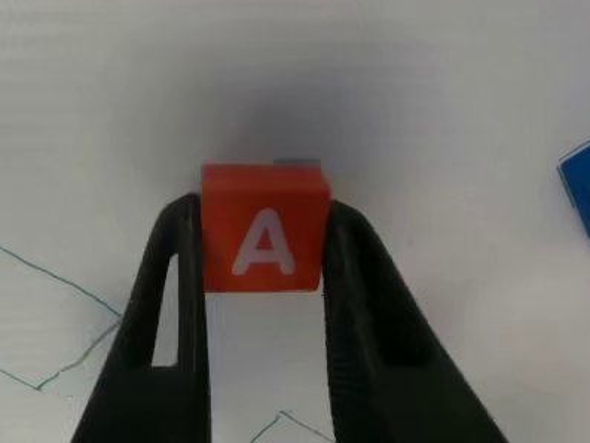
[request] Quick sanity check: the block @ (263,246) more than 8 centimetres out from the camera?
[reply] Yes
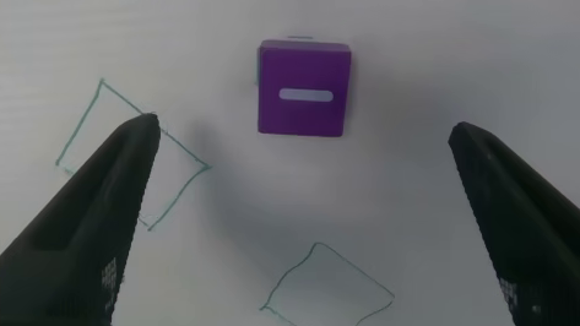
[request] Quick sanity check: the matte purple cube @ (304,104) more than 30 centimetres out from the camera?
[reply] No
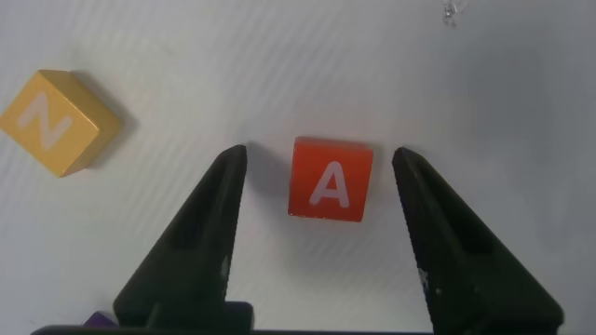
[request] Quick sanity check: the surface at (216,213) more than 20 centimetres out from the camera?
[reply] No
